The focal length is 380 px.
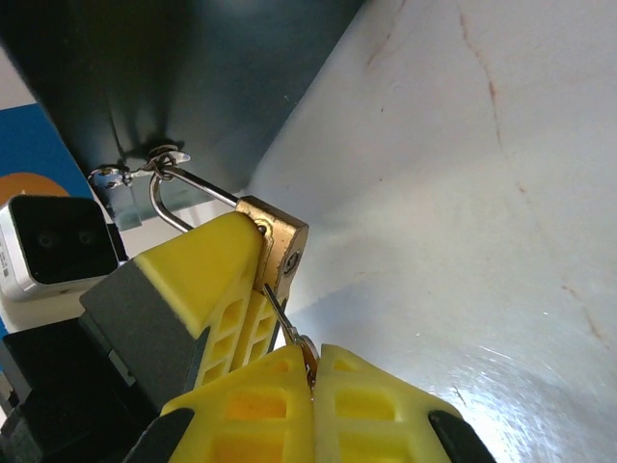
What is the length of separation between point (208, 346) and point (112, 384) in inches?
1.92

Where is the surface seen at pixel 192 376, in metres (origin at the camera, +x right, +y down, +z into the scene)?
(-0.036, 0.047, 0.120)

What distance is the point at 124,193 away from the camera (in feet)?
0.580

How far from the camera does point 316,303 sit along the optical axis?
0.754 feet

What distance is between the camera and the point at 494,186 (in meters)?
0.092

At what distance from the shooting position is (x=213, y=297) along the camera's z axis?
118mm

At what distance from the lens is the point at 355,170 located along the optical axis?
14.3 cm

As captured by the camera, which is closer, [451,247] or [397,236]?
[451,247]

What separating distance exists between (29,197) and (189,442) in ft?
0.506

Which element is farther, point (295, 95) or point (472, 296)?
point (295, 95)

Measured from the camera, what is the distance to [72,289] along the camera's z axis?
0.554ft

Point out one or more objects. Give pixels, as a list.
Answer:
- key (290, 327)

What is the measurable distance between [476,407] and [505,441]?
12mm

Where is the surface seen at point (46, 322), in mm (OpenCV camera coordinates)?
(-112, 40, 162)

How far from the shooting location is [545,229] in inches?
3.32

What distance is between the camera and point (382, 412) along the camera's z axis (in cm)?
7.1

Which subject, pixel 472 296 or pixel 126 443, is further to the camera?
pixel 126 443

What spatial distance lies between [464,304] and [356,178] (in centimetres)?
5.9
